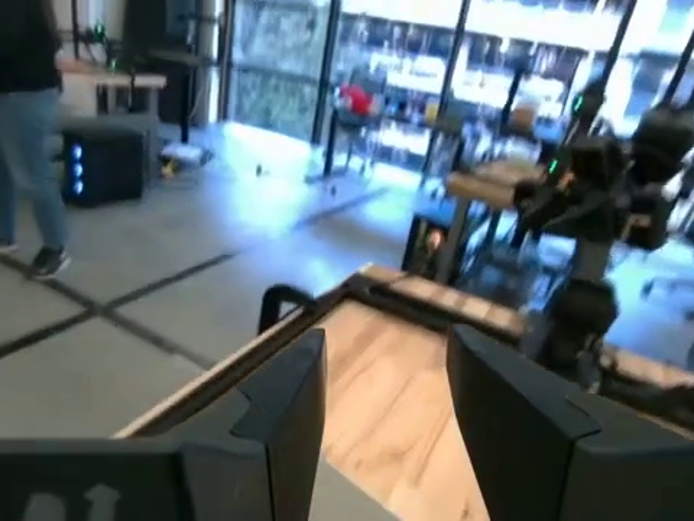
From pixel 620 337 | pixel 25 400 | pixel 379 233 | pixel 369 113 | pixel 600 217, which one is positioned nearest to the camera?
pixel 600 217

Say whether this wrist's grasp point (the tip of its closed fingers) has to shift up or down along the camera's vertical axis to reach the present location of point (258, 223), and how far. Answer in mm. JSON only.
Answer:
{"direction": "up", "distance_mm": 279}

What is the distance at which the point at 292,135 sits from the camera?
15.835 ft

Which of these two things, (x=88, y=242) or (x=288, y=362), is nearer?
(x=288, y=362)

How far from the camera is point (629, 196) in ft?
1.638

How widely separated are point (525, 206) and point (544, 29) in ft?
11.576

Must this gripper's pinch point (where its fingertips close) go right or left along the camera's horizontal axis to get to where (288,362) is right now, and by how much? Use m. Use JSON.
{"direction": "left", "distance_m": 0.020}

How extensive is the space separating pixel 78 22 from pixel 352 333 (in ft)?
11.637

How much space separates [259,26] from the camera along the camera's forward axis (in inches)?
180.56

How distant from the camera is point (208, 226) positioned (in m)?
3.133

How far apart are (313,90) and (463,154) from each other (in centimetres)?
178.7

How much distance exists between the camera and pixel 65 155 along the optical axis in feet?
9.741

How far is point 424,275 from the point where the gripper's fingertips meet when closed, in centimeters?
250.8

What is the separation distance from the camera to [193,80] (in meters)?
4.175

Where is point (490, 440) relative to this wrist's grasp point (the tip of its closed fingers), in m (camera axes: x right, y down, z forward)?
(0.017, 0.012, -0.027)

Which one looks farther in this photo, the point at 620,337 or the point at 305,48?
the point at 305,48

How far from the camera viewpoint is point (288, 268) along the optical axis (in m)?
2.761

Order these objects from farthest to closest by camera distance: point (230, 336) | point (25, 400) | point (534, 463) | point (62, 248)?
point (62, 248) → point (230, 336) → point (25, 400) → point (534, 463)

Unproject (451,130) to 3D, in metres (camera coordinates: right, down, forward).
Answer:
(0.801, -0.989, 3.600)

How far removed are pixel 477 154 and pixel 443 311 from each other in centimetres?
298.4

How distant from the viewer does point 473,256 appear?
286.4 centimetres

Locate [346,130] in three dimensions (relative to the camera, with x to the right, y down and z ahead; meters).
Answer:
(-0.008, -1.228, 4.464)

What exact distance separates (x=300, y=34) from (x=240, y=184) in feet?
5.327

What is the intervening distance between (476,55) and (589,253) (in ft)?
11.625

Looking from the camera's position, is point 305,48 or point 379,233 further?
point 305,48

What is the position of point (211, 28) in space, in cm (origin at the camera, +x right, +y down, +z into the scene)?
(-108.2, -185.5, 373.3)

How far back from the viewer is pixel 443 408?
0.615 meters
